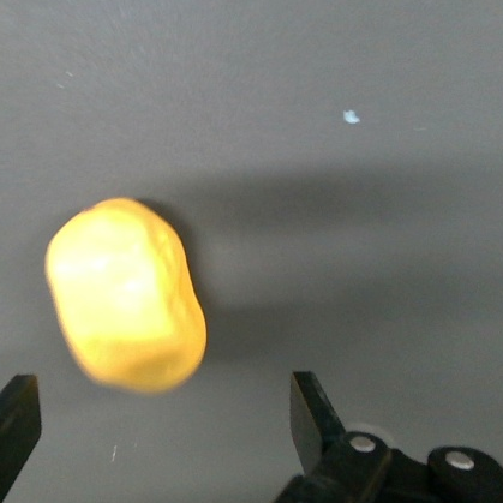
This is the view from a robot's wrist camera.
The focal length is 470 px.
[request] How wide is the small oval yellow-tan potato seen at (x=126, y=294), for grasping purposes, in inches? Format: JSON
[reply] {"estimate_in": 2.4}
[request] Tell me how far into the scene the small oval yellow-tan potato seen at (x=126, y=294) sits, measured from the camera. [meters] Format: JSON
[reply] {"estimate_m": 0.188}
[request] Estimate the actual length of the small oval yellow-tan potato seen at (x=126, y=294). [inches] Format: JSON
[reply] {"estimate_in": 3.4}
